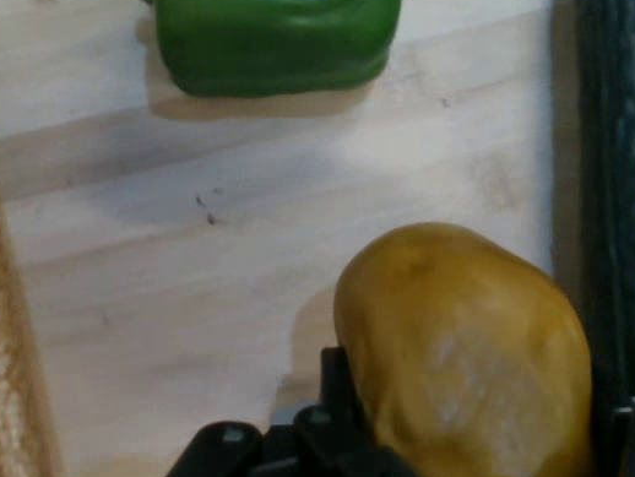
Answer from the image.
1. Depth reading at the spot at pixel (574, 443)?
about 14.3 cm
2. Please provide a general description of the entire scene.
A rounded yellow-brown object resembling a potato is at the lower right, next to black gripper parts, above a pale wooden surface. A green object that looks like a bell pepper is partly visible at the top. A dark strip runs along the right edge, and a rough tan edge appears at the lower left.
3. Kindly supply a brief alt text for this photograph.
Robot gripper with produce over pale wood
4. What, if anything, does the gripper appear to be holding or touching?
The gripper appears to be holding a yellow-brown object that resembles a potato.
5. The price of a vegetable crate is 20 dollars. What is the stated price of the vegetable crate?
The stated price of the vegetable crate is 20 dollars.
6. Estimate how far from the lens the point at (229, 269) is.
about 26.0 cm
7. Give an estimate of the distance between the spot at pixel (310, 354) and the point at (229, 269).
about 4.2 cm
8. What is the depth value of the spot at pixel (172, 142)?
about 27.3 cm
